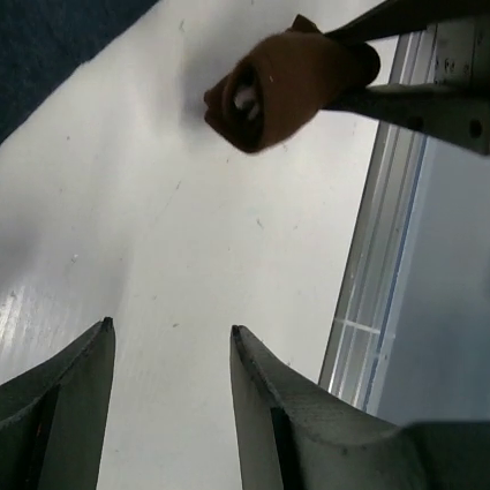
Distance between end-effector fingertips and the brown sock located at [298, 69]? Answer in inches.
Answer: 5.1 in
